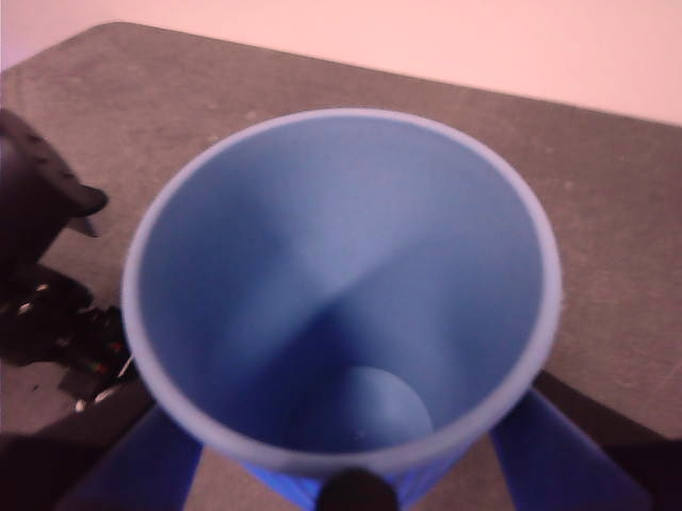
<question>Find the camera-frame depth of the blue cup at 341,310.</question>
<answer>148mm</answer>
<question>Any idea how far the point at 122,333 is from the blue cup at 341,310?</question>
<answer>258mm</answer>
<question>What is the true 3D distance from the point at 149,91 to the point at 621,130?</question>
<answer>690mm</answer>
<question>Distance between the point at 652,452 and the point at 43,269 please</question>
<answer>314mm</answer>
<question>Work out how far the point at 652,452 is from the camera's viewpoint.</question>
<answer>67mm</answer>
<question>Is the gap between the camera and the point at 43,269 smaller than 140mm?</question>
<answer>No</answer>
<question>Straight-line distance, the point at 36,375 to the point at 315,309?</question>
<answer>365mm</answer>
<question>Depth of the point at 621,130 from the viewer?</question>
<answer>668mm</answer>
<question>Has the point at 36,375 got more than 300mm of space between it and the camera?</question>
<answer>Yes</answer>
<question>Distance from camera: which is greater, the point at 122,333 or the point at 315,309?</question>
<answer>The point at 122,333</answer>
